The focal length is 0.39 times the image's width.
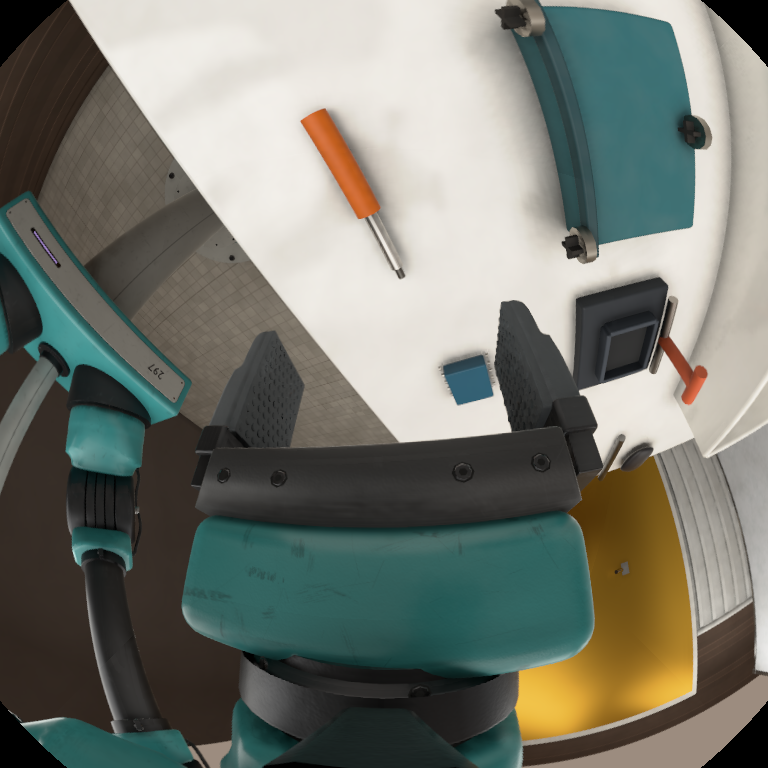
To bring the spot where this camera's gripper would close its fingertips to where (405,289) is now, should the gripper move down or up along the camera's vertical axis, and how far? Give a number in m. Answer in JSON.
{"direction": "up", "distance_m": 0.063}

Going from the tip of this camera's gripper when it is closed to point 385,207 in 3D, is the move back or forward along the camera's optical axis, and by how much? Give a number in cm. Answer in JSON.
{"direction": "forward", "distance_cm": 5.7}

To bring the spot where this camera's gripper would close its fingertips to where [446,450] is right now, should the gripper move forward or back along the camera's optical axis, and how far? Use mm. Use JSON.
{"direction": "back", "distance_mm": 65}

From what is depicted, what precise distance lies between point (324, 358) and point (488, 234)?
1.330 meters

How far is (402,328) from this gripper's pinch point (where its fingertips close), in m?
0.149

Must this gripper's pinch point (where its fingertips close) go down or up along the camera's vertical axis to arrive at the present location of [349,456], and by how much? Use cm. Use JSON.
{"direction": "down", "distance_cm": 3.3}

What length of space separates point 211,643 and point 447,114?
2.768 meters

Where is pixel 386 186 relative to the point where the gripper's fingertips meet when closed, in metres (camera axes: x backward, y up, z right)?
(-0.045, 0.120, -0.001)

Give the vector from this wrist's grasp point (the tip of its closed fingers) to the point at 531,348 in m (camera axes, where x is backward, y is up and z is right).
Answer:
(0.041, -0.005, 0.046)

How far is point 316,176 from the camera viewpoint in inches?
6.64

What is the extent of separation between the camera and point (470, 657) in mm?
35

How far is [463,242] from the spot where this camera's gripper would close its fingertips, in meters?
0.132

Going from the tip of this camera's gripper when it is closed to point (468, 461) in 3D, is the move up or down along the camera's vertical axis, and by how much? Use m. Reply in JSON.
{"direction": "down", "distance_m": 0.033}

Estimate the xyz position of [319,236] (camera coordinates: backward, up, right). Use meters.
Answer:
(-0.205, 0.112, -0.049)

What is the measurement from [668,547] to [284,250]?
2385mm

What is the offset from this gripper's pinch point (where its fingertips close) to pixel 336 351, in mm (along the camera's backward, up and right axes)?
(-168, 17, -50)

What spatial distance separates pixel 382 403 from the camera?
1.189 ft

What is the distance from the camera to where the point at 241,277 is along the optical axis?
3.641 ft

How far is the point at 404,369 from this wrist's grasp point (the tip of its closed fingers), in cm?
18.7

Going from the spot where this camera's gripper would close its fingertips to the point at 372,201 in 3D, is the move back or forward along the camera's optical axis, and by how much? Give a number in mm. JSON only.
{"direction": "forward", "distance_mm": 42}
